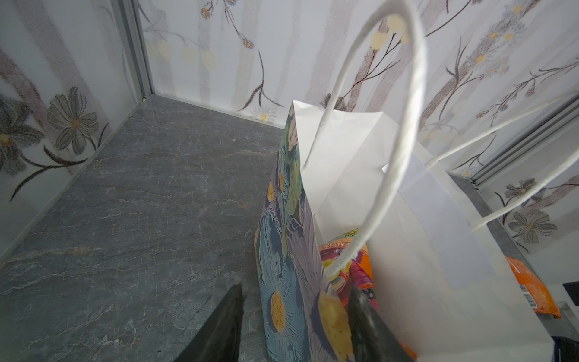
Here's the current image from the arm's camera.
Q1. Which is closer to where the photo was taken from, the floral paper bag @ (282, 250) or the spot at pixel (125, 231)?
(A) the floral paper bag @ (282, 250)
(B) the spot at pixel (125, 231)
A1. A

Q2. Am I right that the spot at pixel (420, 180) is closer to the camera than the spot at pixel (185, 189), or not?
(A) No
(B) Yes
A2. B

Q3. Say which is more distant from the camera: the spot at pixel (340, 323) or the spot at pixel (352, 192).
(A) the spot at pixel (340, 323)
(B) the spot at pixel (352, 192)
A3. B

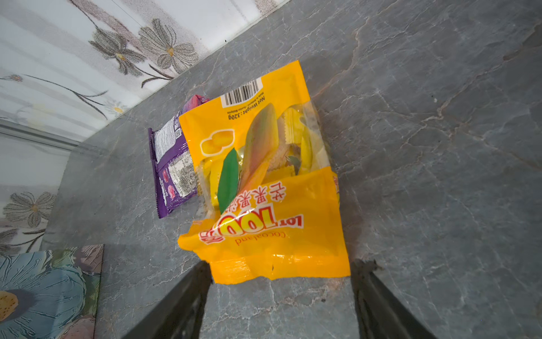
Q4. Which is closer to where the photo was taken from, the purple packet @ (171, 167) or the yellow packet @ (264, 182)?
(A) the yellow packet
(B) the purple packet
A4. A

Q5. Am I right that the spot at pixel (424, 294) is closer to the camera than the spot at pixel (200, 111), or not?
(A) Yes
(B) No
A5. A

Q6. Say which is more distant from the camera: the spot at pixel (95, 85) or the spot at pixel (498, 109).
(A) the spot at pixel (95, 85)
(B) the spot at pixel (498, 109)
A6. A

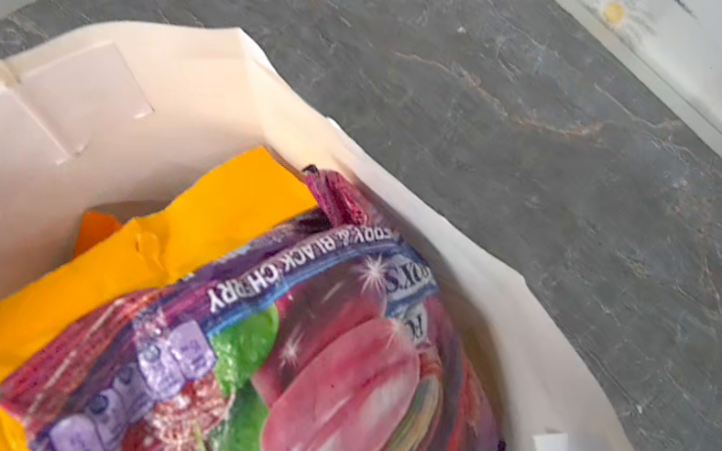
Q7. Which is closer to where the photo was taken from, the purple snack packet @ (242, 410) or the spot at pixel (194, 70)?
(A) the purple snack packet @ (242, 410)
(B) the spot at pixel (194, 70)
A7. A

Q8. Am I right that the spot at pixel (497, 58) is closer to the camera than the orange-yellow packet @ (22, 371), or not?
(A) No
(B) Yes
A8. A

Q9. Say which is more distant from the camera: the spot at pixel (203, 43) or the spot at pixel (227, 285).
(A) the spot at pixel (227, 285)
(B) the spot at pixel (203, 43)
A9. B

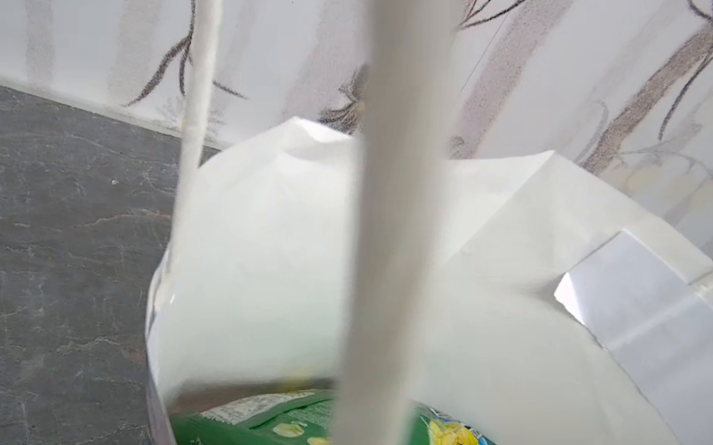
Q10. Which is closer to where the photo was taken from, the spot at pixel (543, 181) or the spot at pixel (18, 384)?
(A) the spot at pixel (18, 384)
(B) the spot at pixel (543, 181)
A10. B

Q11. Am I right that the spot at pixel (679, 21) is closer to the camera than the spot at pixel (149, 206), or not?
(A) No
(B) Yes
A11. A

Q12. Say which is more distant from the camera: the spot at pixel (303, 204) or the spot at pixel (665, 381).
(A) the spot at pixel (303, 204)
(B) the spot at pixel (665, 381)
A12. B

